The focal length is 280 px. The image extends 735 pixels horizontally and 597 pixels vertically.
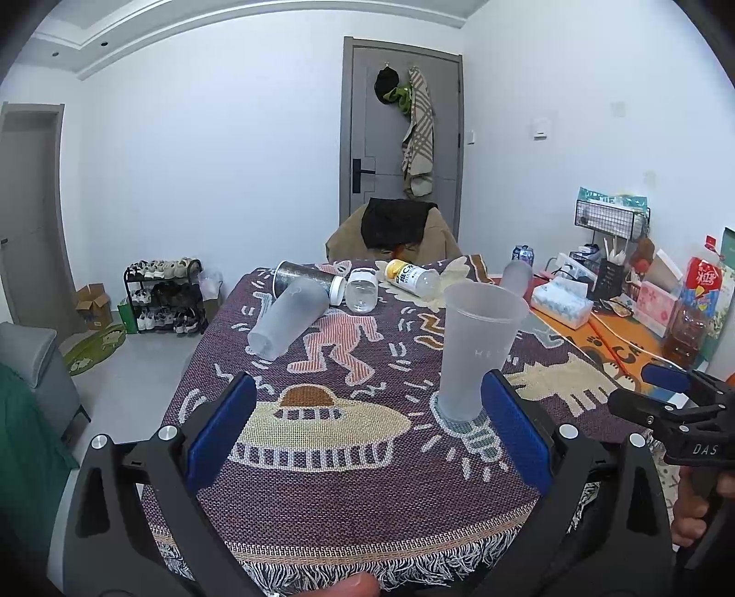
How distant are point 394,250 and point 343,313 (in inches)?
29.05

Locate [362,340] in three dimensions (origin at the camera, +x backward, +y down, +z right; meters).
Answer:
(-0.468, 0.077, -0.009)

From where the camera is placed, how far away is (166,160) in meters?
1.464

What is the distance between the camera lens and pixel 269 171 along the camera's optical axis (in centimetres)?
167.8

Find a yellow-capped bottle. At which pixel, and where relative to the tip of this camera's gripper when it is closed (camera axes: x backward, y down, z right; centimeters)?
(410, 278), offset (-49.3, -7.1, 9.7)

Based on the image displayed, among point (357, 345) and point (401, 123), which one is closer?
point (357, 345)

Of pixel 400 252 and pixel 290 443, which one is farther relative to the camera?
pixel 400 252

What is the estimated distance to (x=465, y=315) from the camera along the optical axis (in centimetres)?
23.5

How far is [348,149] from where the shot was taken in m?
1.711

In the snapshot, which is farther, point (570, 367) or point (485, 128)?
point (485, 128)

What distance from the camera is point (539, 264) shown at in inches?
47.81

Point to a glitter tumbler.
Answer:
(302, 271)

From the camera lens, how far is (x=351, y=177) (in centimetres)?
178.9

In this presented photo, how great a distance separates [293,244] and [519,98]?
1731 mm

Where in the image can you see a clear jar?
(362, 294)

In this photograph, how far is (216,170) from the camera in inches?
62.62

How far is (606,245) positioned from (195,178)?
7.388 ft

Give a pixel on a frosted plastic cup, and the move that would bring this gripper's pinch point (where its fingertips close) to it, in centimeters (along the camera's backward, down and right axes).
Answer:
[477,348], offset (-11.3, 1.6, 10.2)

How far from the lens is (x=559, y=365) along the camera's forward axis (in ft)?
1.248

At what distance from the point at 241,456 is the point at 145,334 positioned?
220.3 cm

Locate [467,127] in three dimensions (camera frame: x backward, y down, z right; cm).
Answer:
(-169.8, -120.5, 72.4)
